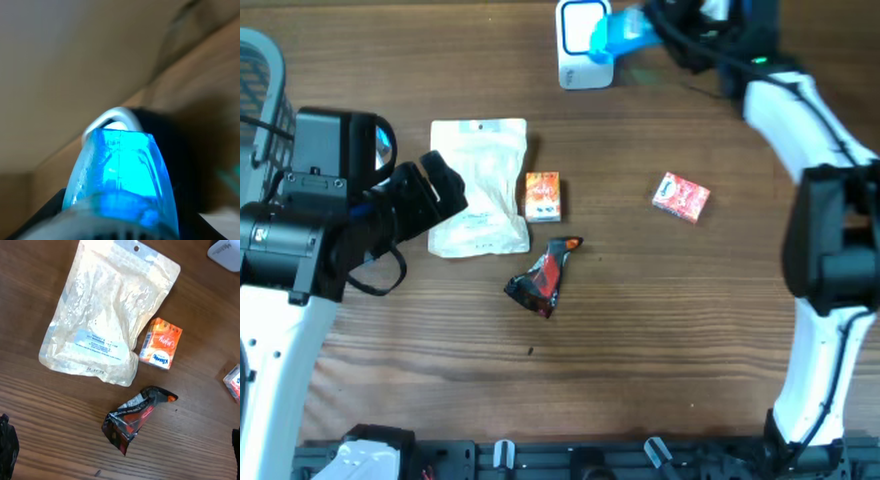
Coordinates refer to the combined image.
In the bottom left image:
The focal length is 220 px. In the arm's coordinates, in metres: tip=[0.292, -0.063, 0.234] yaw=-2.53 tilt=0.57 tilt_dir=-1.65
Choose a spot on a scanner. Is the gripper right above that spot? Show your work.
Scanner: pixel (236, 252)
Going straight down, the gripper lands at: (65, 378)
Error right in the image ~ 0.290 m
Error up in the image ~ 0.220 m
Image right, in the arm's axes = (cos(yaw), sin(yaw)) = (cos(-2.53), sin(-2.53)) = (-0.819, -0.574)
Image up, in the arm's axes = (-sin(yaw), cos(yaw)) = (0.574, -0.819)
Move = error right * image right + error up * image up = 0.290 * (-0.819, -0.574) + 0.220 * (0.574, -0.819) = (-0.111, -0.347) m
Target = tip + move = (0.292, -0.063) + (-0.111, -0.347) = (0.181, -0.410) m
Distance to move = sqrt((-0.111)**2 + (-0.347)**2) = 0.364 m
Lined up (within 0.02 m)? 0.364 >= 0.02, so no
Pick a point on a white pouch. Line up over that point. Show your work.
White pouch: pixel (104, 313)
Going straight down, the gripper lands at: (65, 378)
Error right in the image ~ 0.051 m
Error up in the image ~ 0.095 m
Image right, in the arm's axes = (cos(yaw), sin(yaw)) = (cos(-2.53), sin(-2.53)) = (-0.819, -0.574)
Image up, in the arm's axes = (-sin(yaw), cos(yaw)) = (0.574, -0.819)
Move = error right * image right + error up * image up = 0.051 * (-0.819, -0.574) + 0.095 * (0.574, -0.819) = (0.013, -0.107) m
Target = tip + move = (0.292, -0.063) + (0.013, -0.107) = (0.305, -0.170) m
Distance to move = sqrt(0.013**2 + (-0.107)**2) = 0.108 m
Lined up before the move (within 0.02 m)? 0.108 >= 0.02, so no
